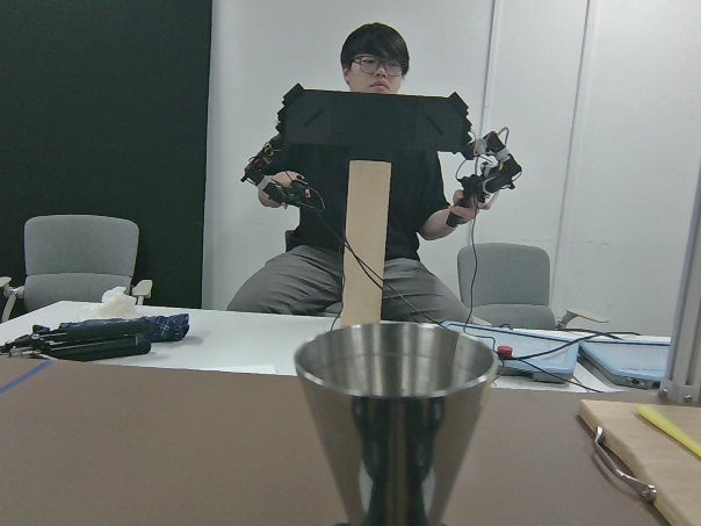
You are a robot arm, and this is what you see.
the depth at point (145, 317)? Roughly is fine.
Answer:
Roughly 1.08m.
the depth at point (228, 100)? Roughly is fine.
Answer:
Roughly 2.43m.
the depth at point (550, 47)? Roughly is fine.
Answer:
Roughly 2.42m.
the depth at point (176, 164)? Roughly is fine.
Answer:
Roughly 2.36m.
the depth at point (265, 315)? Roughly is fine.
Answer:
Roughly 1.36m.
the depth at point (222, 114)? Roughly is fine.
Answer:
Roughly 2.44m.
